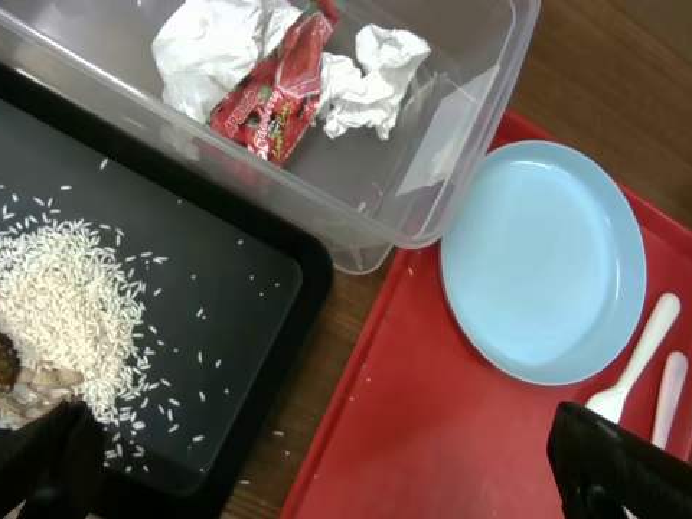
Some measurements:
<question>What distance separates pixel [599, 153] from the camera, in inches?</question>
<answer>approximately 16.2 in</answer>
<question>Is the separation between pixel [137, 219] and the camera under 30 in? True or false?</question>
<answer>true</answer>
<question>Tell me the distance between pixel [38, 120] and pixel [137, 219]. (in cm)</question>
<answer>approximately 8.4 cm</answer>
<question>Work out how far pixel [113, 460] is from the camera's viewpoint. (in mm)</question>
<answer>approximately 270 mm</answer>
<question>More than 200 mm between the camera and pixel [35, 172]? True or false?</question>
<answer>true</answer>
